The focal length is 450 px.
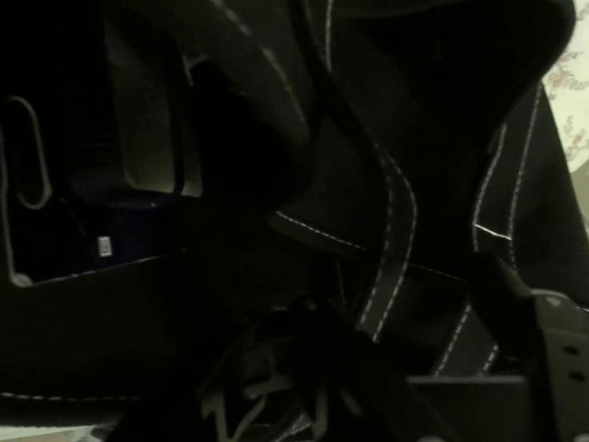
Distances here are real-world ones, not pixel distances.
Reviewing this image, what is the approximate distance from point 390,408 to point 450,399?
0.02 metres

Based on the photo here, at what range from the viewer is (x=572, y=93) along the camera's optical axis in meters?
0.51

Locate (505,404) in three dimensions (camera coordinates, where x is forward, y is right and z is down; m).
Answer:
(0.087, 0.042, 0.037)

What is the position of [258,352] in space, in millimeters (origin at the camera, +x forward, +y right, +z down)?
(113, -9, 33)

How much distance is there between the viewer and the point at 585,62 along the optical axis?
48.3 cm

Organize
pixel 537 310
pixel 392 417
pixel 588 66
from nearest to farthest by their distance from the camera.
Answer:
pixel 392 417, pixel 537 310, pixel 588 66

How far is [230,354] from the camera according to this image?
10.3 cm

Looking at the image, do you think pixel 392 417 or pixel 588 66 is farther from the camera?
pixel 588 66

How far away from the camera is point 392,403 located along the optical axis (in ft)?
0.26

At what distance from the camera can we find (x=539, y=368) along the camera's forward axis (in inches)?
3.52

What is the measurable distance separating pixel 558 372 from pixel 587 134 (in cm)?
61.0

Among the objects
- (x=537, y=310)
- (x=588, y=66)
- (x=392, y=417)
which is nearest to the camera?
(x=392, y=417)

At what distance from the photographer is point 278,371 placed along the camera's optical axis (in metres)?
0.12

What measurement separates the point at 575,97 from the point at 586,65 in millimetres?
42

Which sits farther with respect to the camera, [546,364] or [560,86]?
[560,86]

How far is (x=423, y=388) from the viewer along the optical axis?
92 mm

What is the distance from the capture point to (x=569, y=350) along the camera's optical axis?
3.64 inches

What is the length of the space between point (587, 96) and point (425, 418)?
1.922 feet

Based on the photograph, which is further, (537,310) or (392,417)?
(537,310)

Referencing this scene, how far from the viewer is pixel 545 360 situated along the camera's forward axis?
0.295 ft

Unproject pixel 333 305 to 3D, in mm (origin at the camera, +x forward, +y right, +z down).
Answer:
(126, 11, 24)

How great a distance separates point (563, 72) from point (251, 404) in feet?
1.73

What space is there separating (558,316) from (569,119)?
1.750 feet
